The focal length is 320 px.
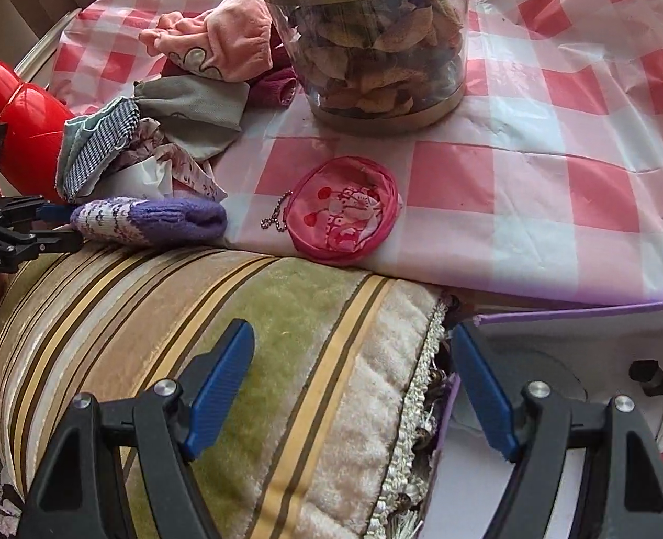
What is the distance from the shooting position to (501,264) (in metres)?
0.168

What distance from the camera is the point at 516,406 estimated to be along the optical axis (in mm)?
66

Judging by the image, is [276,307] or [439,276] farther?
[439,276]

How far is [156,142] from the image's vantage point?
25.1 centimetres

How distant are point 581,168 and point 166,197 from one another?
329 millimetres

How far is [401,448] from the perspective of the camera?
121 millimetres

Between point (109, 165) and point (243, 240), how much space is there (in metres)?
0.166

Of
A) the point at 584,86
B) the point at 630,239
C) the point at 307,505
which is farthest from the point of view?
the point at 584,86

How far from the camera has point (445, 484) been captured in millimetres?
169

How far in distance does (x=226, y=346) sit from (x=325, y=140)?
18.2cm

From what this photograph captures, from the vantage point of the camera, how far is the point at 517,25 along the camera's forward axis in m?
0.228

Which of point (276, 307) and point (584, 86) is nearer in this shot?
point (276, 307)

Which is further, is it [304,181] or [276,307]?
[304,181]

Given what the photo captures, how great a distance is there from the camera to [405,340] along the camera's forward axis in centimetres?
15.3

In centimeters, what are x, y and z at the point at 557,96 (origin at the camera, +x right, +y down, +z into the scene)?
(18.6, -14.0, 18.9)

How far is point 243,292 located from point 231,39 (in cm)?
21.3

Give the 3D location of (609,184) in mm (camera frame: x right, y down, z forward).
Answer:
(192, -54, 155)

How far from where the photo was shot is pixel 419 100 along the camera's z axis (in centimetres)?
19.0

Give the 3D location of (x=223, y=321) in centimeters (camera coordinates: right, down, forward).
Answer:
(-4.9, 2.4, 14.1)

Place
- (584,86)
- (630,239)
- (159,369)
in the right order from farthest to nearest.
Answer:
(584,86), (630,239), (159,369)

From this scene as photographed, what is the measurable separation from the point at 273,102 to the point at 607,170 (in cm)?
28.0

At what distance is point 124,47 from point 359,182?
552 millimetres

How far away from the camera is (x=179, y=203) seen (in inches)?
7.04
